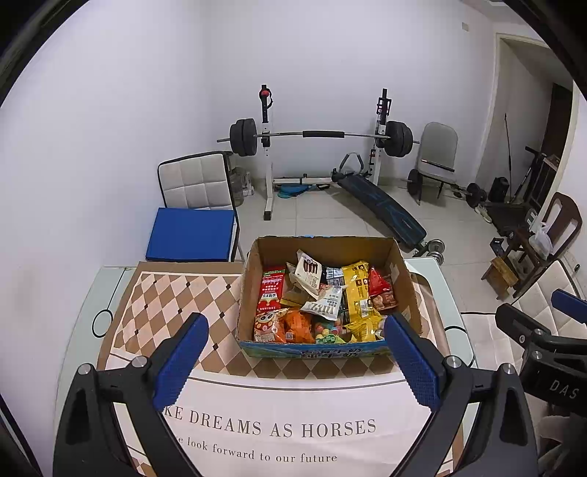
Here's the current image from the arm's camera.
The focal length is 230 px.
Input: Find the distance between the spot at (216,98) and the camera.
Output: around 54 inches
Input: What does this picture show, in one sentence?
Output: A robot gripper's two jaws reach over a table with a diamond-patterned cloth and a box of colourful packets, in a white-walled room with a barbell on a rack behind.
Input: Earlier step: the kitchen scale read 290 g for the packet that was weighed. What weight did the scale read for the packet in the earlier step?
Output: 290 g
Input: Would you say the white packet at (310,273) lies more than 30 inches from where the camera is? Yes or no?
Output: no
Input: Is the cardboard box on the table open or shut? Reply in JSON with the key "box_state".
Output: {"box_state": "open"}
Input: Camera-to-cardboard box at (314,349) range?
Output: around 13 inches
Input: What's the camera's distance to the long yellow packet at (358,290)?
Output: around 18 inches
